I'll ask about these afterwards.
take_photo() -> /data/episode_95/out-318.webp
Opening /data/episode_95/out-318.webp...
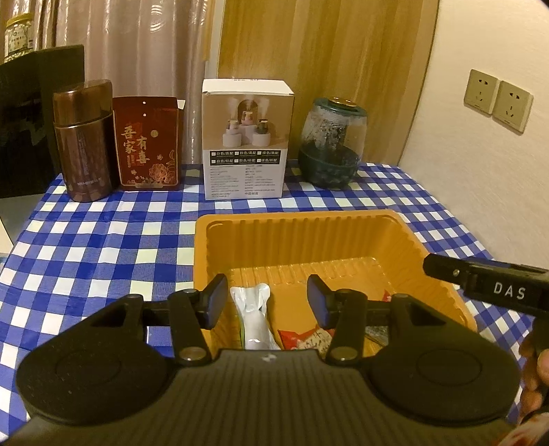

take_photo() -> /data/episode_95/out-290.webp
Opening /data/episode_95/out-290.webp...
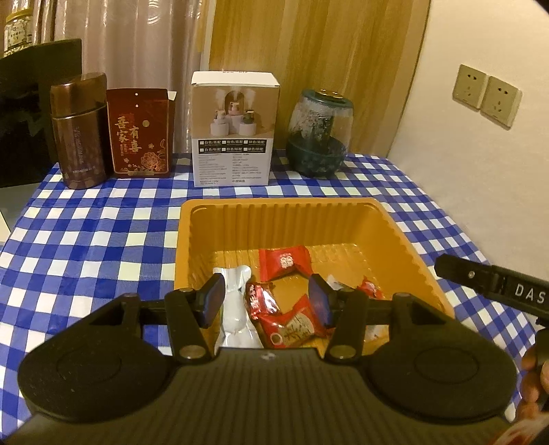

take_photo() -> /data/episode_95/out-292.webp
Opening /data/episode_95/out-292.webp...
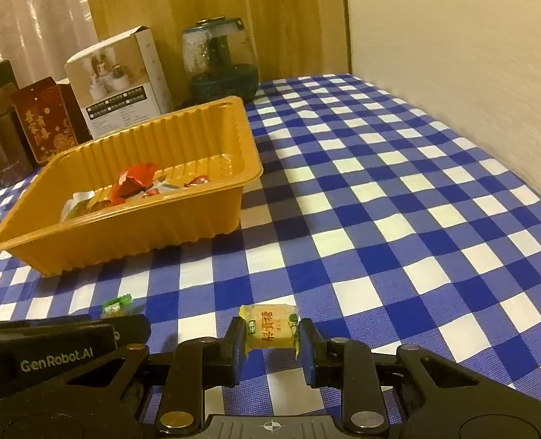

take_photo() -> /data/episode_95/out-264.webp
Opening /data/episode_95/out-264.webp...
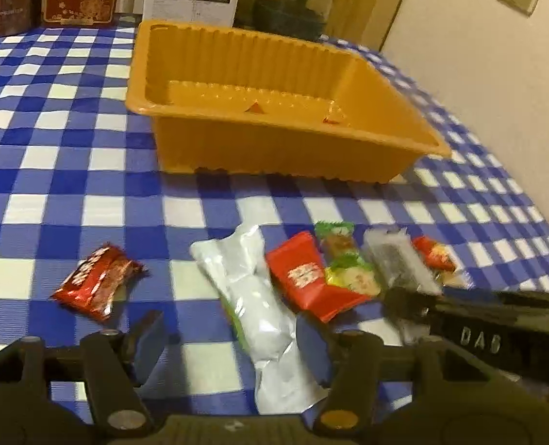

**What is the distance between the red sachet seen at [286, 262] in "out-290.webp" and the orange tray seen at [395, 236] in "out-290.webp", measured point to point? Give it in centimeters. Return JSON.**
{"estimate_cm": 14.5}

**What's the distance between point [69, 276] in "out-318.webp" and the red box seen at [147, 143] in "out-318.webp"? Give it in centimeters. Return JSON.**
{"estimate_cm": 23.2}

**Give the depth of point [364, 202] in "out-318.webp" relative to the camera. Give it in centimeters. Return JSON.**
{"estimate_cm": 48.1}

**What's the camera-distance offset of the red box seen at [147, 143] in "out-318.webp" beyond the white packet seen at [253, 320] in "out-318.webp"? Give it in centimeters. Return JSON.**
{"estimate_cm": 12.4}

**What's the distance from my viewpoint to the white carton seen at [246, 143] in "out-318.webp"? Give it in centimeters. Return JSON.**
{"estimate_cm": 37.4}

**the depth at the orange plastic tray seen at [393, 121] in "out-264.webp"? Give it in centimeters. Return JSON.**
{"estimate_cm": 35.5}

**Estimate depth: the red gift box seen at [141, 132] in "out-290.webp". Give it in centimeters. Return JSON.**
{"estimate_cm": 37.0}

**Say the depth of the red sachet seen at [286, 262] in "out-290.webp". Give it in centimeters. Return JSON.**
{"estimate_cm": 29.4}

